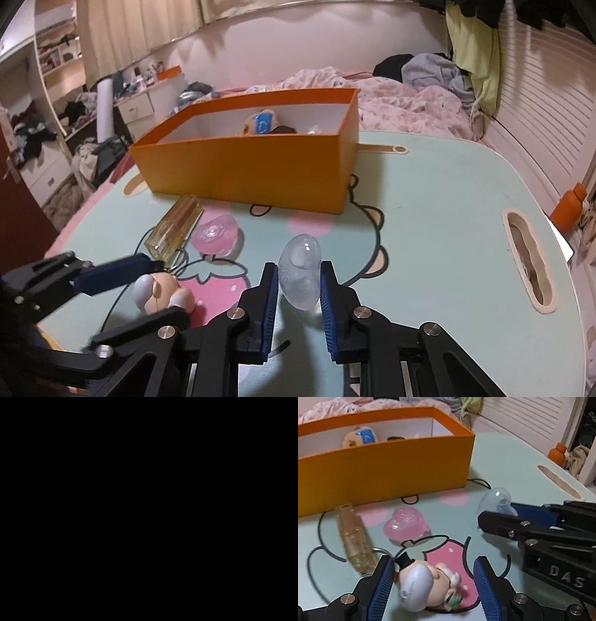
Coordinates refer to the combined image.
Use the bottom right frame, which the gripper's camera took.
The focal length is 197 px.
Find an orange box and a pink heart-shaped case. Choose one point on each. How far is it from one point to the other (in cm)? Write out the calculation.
Orange box: at (363, 476), depth: about 17.6 cm
Pink heart-shaped case: at (404, 523), depth: about 16.8 cm
Offset across the image: about 6.0 cm
Depth offset = 17.6 - 16.8 = 0.8 cm
Total distance = sqrt(offset across the image^2 + depth offset^2) = sqrt(6.0^2 + 0.8^2) = 6.1 cm
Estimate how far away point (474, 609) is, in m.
0.13
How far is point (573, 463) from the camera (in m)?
0.61
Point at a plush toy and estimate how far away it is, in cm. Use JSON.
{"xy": [360, 438], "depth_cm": 23.9}
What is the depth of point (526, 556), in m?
0.09
